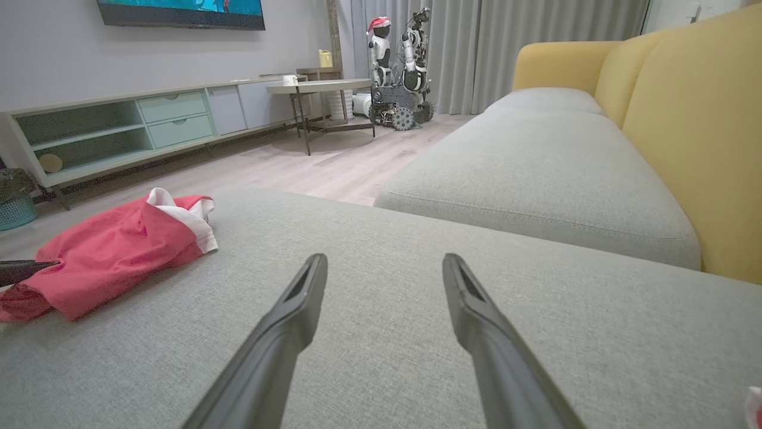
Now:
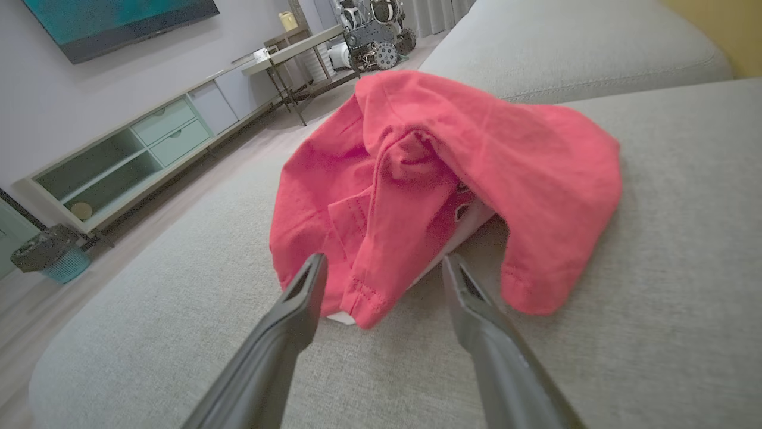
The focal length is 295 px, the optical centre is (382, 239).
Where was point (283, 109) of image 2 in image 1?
[292, 132]
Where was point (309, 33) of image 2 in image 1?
[341, 76]
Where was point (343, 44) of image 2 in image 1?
[368, 95]
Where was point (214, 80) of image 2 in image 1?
[237, 85]
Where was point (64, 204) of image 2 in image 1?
[35, 150]
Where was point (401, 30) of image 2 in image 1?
[423, 101]
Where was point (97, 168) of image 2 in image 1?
[86, 127]
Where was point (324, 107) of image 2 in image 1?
[333, 144]
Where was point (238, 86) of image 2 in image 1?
[258, 99]
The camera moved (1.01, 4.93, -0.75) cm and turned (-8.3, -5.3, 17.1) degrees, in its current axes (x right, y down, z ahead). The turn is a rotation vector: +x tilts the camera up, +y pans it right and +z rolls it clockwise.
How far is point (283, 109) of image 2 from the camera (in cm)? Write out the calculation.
In image 1: (292, 132)
Lens distortion: small
With the camera's turn undone = (292, 132) rotated by (8.3, 5.3, -17.1) degrees = (282, 114)
Parallax in y = 114 - 109 = 5 px, too small to triangulate
Estimated depth ≈ 276.5 cm
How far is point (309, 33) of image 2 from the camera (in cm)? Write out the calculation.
In image 1: (341, 76)
Lens distortion: small
With the camera's turn undone = (341, 76) rotated by (8.3, 5.3, -17.1) degrees = (310, 37)
Parallax in y = 37 - 33 = 4 px, too small to triangulate
Estimated depth ≈ 286.5 cm
